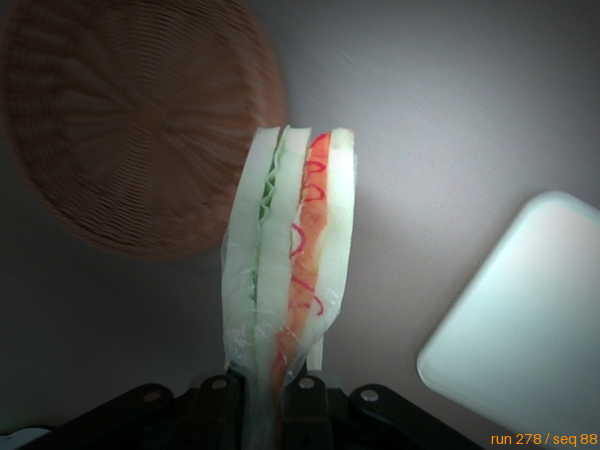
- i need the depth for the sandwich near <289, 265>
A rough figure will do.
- 13 cm.
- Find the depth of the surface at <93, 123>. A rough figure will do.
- 41 cm.
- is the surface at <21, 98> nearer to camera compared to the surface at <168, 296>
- Yes.
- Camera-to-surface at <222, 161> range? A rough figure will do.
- 41 cm.
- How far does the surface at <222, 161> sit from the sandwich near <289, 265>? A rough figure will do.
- 30 cm.
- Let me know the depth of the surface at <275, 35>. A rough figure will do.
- 38 cm.
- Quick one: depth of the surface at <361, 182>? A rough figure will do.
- 41 cm.
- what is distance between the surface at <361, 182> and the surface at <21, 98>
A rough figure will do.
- 36 cm.
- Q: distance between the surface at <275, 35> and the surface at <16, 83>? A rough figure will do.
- 26 cm.
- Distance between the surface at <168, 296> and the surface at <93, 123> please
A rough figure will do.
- 22 cm.
